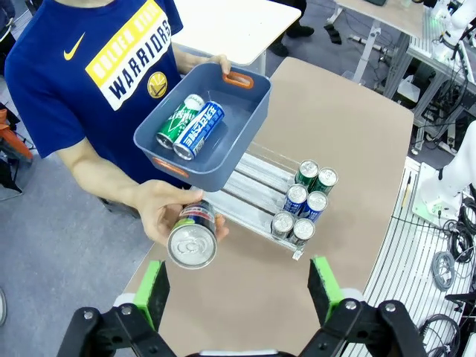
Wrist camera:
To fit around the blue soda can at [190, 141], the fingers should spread 5.1 centimeters.
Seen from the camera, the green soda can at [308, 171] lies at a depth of 66.7 centimeters.
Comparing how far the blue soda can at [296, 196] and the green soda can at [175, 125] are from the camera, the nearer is the green soda can.
